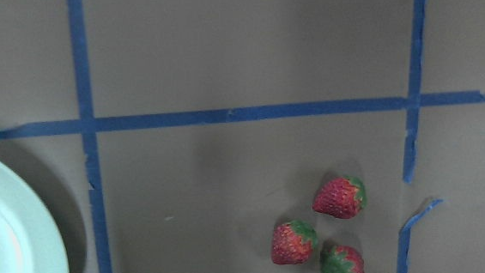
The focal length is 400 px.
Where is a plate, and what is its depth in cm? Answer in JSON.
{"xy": [6, 264], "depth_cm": 28.4}
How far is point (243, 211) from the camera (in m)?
0.304
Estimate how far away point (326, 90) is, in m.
0.289
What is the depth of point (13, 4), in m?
0.254
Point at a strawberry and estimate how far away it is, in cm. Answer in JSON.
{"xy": [342, 198], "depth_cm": 28.1}
